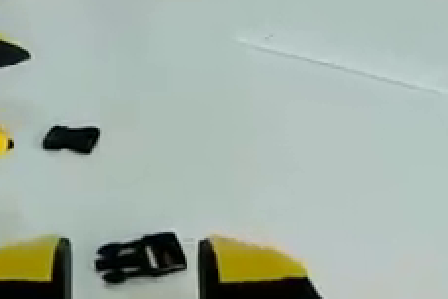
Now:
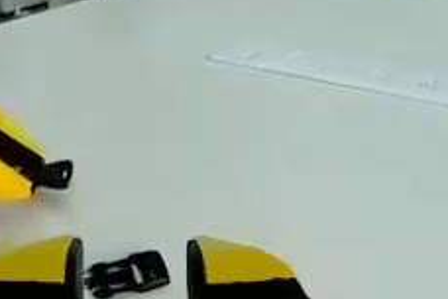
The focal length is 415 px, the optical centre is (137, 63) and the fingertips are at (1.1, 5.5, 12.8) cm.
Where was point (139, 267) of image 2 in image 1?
[154, 250]
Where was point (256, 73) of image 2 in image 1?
[267, 57]
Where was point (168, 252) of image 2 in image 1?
[183, 237]
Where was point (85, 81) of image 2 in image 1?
[95, 54]
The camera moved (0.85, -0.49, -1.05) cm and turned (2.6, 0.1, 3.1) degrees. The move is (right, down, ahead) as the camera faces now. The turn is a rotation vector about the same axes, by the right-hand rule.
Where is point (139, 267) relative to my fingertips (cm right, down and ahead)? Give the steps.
Match in image 1: (154, 250)
Lens distortion: too large to triangulate
Estimated depth: about 15.5 cm
Right of the camera: about 0.1 cm
Down from the camera: about 8.4 cm
Offset = (right, down, depth) - fingertips = (0.1, 8.4, 15.5) - (1.1, 5.5, 12.8) = (-1.0, 2.9, 2.7) cm
Would the fingertips close on that exact spot? no
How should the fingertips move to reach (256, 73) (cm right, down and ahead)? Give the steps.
Match in image 1: (267, 57)
Lens distortion: too large to triangulate
Estimated depth: about 35.5 cm
Right of the camera: about 10.5 cm
Down from the camera: about 0.9 cm
Offset = (right, down, depth) - fingertips = (10.5, 0.9, 35.5) - (1.1, 5.5, 12.8) = (9.4, -4.6, 22.7) cm
Would the fingertips close on that exact spot? no
